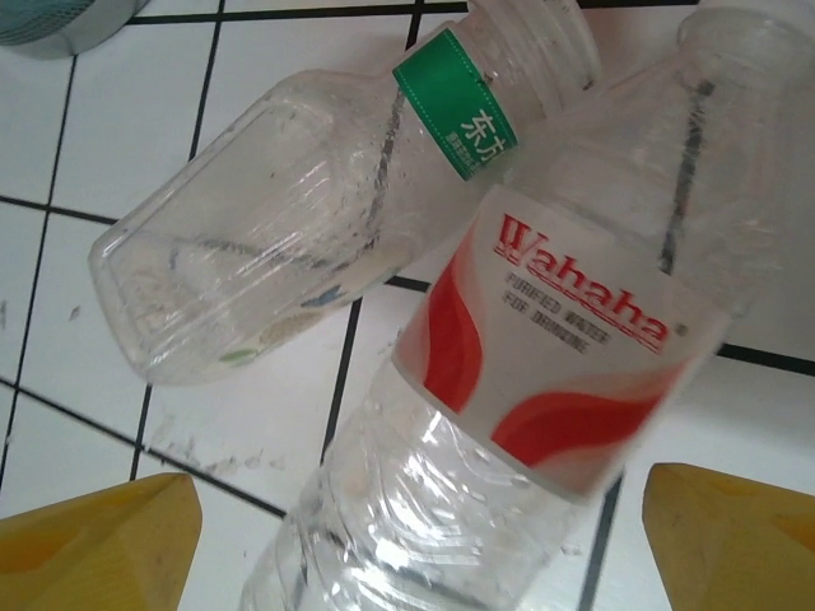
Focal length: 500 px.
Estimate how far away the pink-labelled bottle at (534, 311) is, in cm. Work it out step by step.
Actual span ~ 5.1 cm
Edge pixels: (456, 253), (659, 405)
Span in the image = sqrt((659 - 456)**2 + (405 - 253)**2) = 254 px
Distance = focal length * actual span / span in the image = 500 * 5.1 / 254 = 10.0 cm
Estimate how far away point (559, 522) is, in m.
0.106
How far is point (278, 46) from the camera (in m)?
0.211
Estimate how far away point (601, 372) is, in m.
0.097
